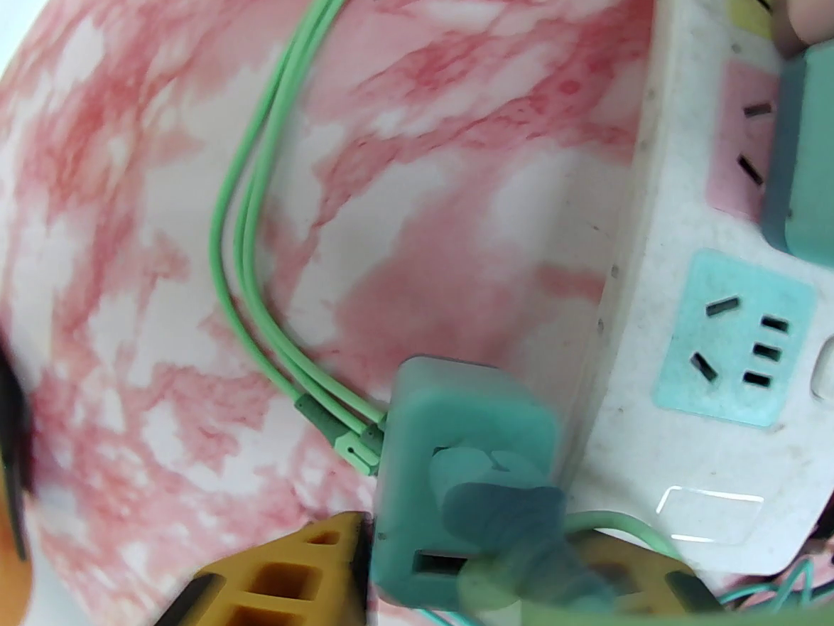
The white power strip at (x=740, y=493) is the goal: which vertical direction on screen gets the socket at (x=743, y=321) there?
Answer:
down
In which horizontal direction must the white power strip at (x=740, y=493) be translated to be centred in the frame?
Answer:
left
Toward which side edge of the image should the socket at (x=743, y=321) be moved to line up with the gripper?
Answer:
left
